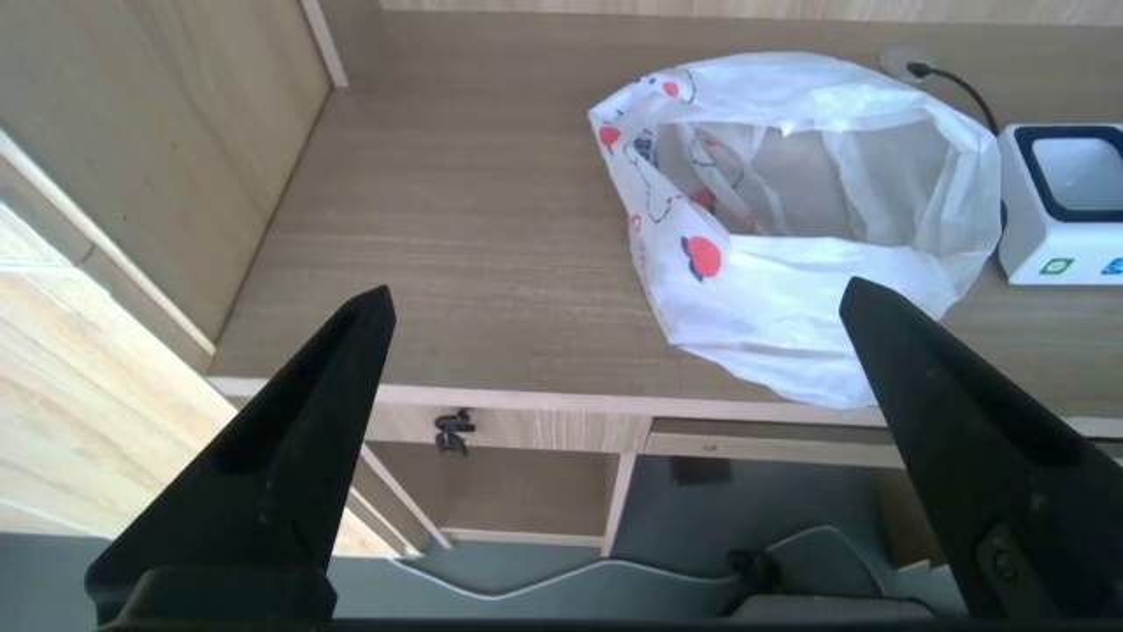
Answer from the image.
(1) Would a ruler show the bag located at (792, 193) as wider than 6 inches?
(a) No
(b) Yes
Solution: b
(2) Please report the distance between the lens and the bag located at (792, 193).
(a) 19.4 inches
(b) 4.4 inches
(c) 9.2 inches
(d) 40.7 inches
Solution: a
